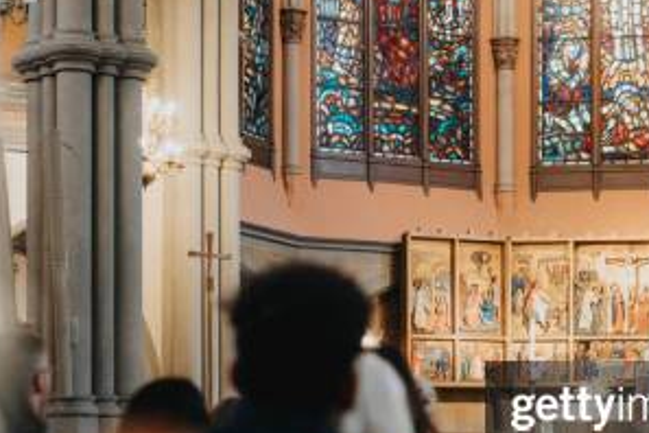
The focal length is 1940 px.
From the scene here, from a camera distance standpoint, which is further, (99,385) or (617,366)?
(617,366)

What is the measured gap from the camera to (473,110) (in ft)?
84.0

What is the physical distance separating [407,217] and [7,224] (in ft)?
50.5

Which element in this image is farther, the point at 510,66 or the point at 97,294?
the point at 510,66

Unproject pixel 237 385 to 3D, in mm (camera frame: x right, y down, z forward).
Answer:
(-156, 302, 3453)

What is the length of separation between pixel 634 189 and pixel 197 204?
8.20 meters

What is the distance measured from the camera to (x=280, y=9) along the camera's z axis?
2375 centimetres

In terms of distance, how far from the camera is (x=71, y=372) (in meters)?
11.4

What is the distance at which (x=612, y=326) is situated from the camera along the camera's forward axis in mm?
23868

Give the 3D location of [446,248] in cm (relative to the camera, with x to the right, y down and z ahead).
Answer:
(150, 39, 2372)

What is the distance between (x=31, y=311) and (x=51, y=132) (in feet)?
3.60

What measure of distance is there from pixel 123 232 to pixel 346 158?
12612 mm

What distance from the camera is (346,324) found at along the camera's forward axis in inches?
136

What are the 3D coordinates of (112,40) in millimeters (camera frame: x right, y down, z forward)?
(-1284, -1065, 11803)

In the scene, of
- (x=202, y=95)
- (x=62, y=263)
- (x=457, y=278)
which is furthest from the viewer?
(x=457, y=278)

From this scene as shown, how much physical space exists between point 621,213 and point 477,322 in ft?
9.07

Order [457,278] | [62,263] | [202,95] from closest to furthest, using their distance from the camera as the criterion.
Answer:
[62,263] → [202,95] → [457,278]

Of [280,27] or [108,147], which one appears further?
[280,27]

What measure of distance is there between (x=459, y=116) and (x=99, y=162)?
1409 centimetres

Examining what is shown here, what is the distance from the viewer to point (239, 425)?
3.29 meters

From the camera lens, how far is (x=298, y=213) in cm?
2351

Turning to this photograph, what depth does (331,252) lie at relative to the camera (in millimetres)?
23548

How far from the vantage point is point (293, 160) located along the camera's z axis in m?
23.5
